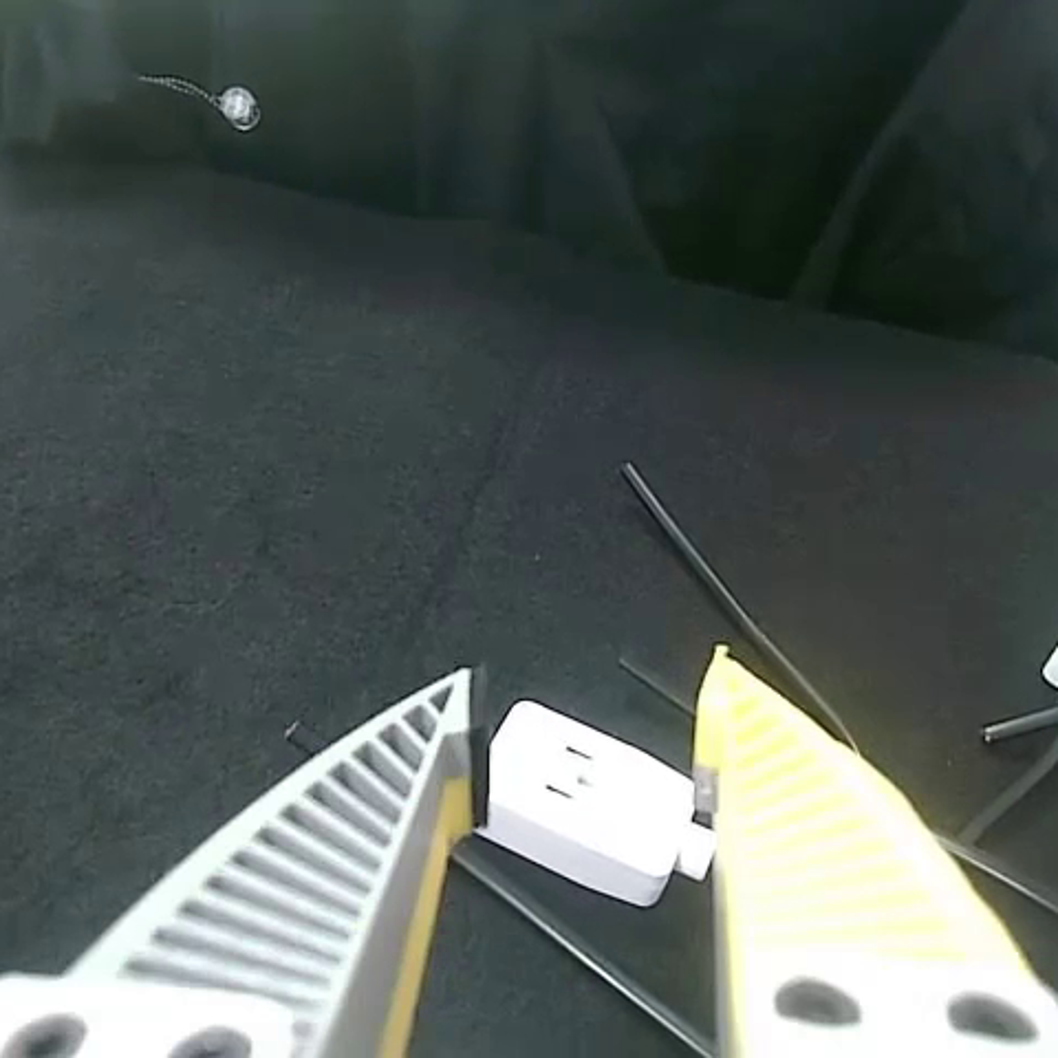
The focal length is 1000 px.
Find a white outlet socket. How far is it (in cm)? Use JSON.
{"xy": [576, 805], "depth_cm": 22.5}
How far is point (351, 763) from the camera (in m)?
0.104
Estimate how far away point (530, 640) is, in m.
0.283
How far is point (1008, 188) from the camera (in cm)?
45.5
